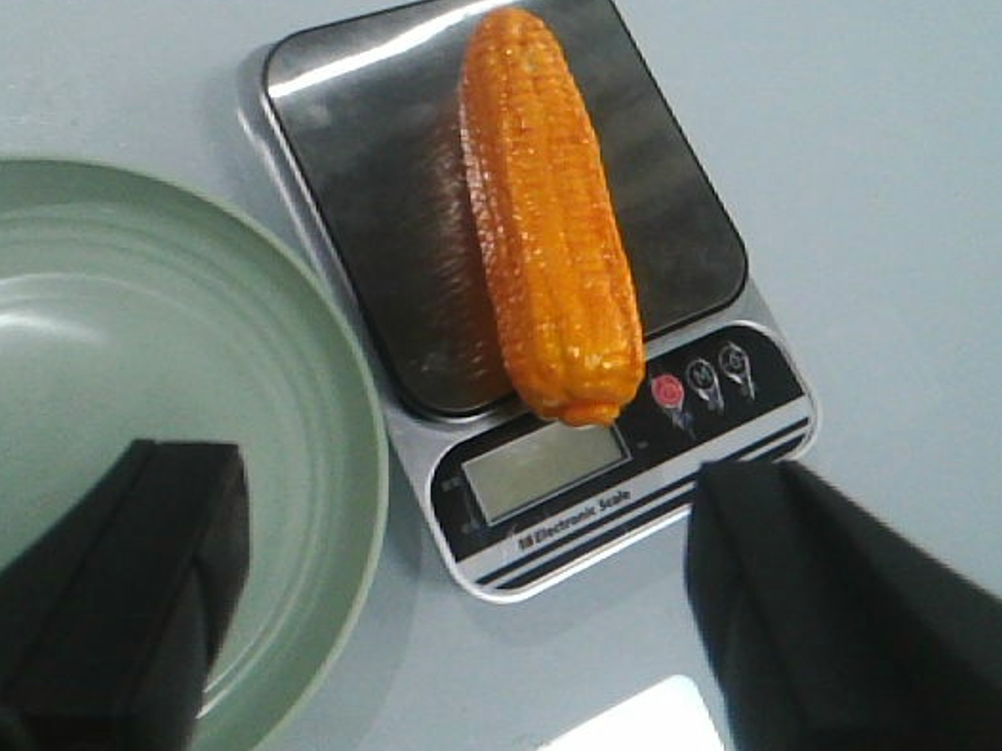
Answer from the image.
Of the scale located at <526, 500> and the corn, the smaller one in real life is the corn.
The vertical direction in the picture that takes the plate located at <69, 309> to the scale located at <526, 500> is down.
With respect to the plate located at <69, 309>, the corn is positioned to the right in the frame.
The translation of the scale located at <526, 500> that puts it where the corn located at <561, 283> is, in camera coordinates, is 0.8 cm right, 6.8 cm up and 3.1 cm back.
